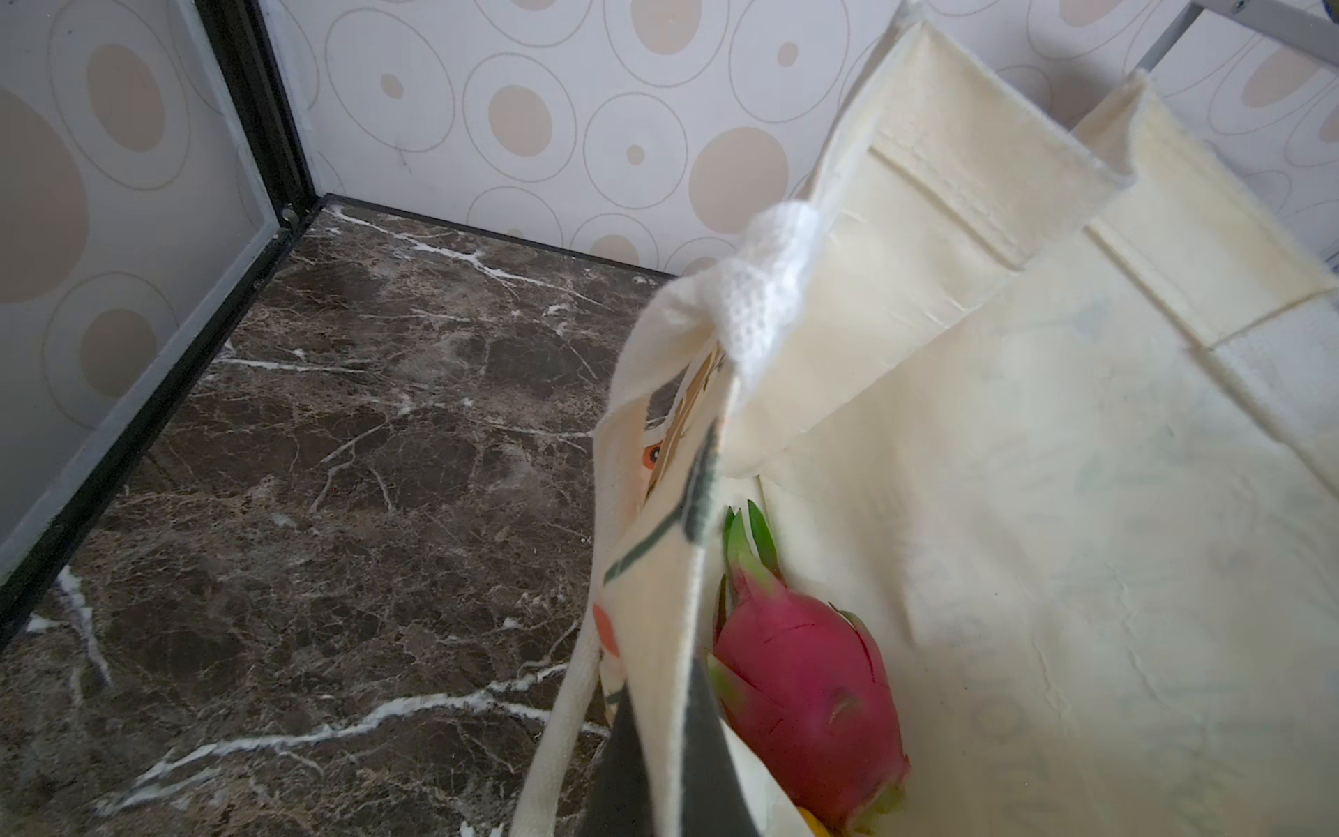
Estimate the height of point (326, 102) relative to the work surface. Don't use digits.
Seven centimetres

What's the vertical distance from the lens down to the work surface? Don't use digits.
Thirty-one centimetres

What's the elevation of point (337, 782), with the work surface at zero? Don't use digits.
Zero centimetres

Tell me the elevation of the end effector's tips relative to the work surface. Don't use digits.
Twenty-one centimetres

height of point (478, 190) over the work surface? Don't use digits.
Two centimetres

